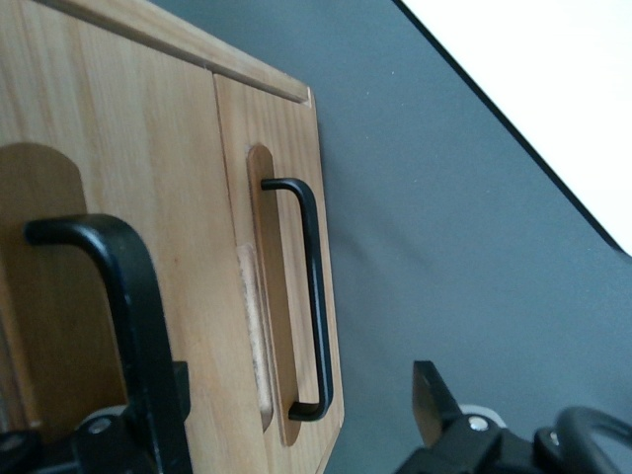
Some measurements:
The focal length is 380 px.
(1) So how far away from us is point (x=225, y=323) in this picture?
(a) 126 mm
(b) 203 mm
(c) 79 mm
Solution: b
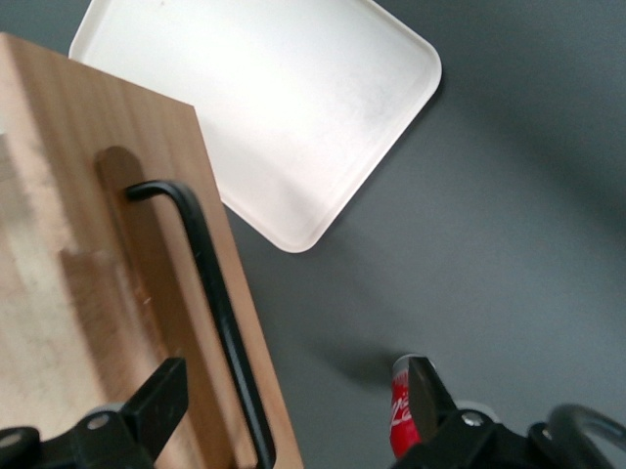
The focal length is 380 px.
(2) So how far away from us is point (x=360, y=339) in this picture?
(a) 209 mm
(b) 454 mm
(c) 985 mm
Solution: b
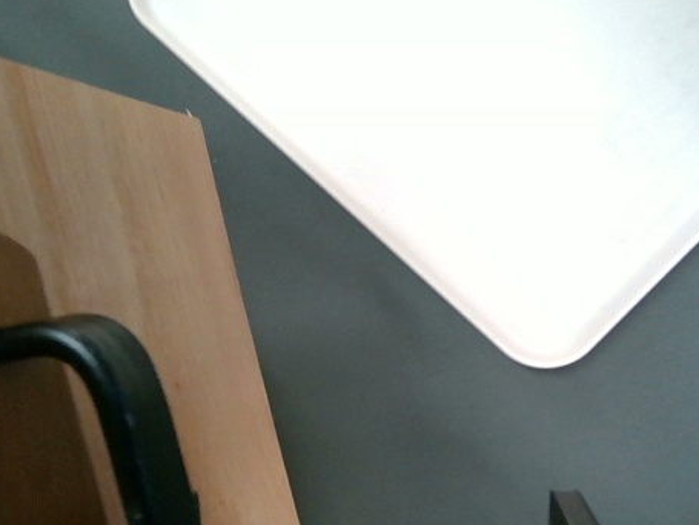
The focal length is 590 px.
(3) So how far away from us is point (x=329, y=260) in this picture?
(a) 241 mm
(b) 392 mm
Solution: b
